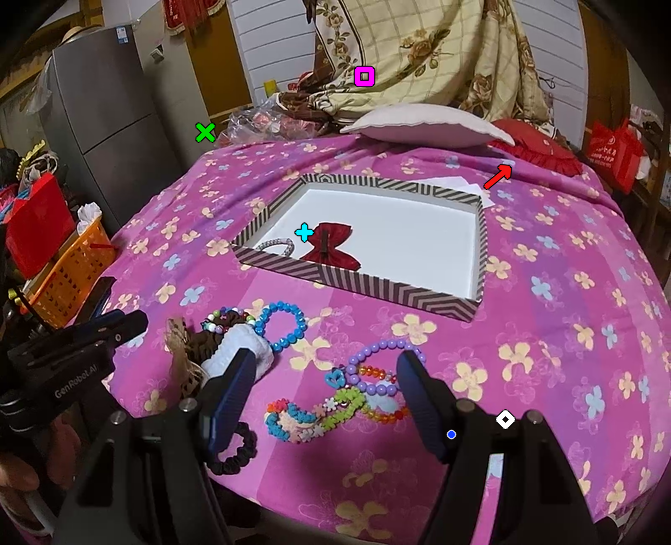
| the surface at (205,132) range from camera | 54 in |
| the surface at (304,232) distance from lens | 16 in |
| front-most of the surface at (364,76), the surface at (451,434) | the surface at (451,434) |
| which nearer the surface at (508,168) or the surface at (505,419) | the surface at (505,419) |
